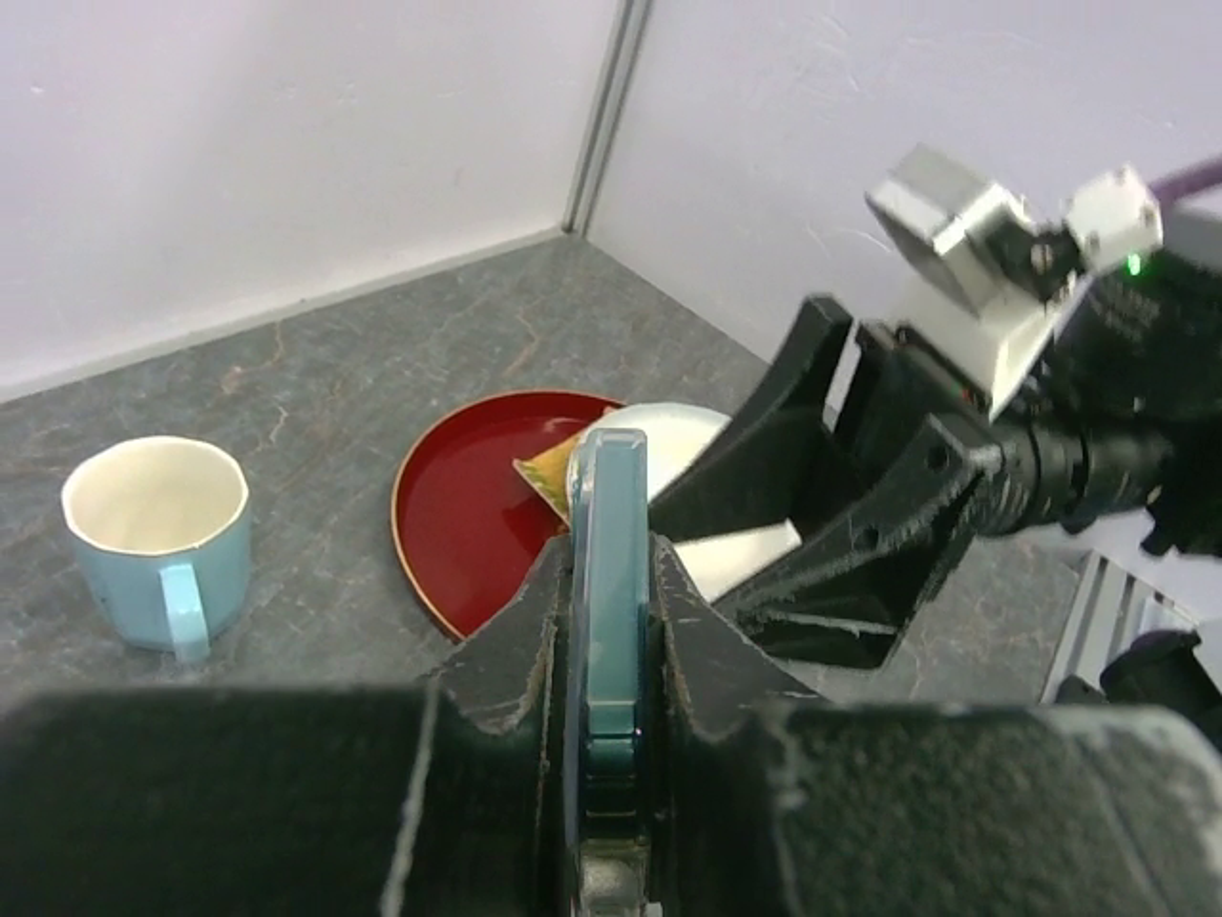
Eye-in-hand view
The span of the light blue mug along its longest direction is 11.9 cm.
The camera is separated from the light blue mug by 41.1 cm.
The image puts the red plate at a depth of 56.7 cm.
